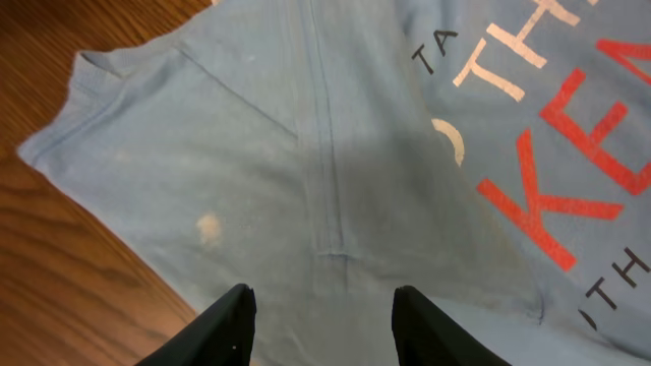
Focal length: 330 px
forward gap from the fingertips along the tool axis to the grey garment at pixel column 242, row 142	4 inches
